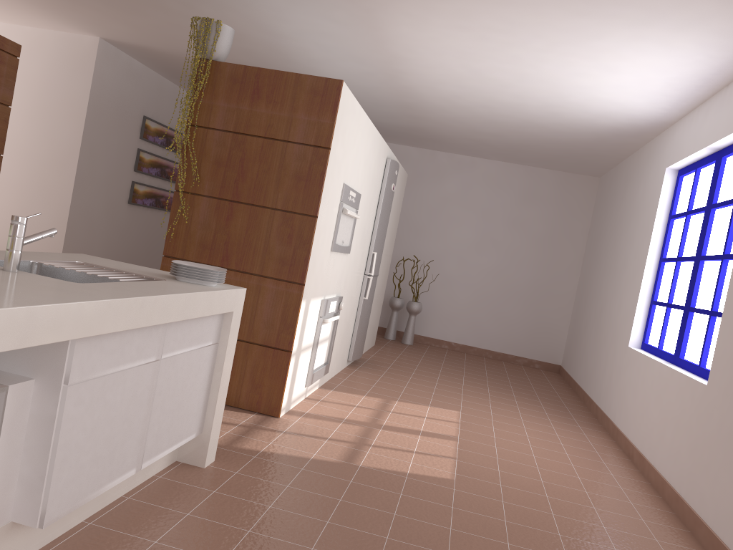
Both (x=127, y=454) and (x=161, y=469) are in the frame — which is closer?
(x=127, y=454)

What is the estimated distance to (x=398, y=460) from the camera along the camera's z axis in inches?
133

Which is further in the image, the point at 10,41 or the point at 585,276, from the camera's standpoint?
the point at 585,276

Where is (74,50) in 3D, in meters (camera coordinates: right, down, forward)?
(-2.67, -2.05, 5.80)

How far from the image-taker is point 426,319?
829cm

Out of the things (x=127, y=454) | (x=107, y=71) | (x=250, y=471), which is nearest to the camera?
(x=127, y=454)

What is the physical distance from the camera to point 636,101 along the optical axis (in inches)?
181

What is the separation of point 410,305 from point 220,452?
5.07 meters

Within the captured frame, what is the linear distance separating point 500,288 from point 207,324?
6.03m

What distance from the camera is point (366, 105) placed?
6.43m

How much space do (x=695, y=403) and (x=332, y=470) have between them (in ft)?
6.58

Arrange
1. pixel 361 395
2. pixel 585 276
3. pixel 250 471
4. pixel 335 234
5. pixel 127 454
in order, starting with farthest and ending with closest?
1. pixel 585 276
2. pixel 361 395
3. pixel 335 234
4. pixel 250 471
5. pixel 127 454

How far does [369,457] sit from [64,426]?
1.88 meters

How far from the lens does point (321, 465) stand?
10.1 feet

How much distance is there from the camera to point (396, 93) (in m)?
5.72

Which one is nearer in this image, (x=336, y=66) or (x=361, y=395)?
(x=361, y=395)

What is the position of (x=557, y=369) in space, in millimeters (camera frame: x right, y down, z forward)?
(2417, 1188, 8012)

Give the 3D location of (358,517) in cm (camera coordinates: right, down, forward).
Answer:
(-3, 98, 257)

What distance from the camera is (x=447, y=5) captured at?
3.56 meters

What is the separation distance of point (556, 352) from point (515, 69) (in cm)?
455

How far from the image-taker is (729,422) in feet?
9.82

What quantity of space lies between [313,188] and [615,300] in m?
3.39

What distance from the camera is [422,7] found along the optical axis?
3.65 meters
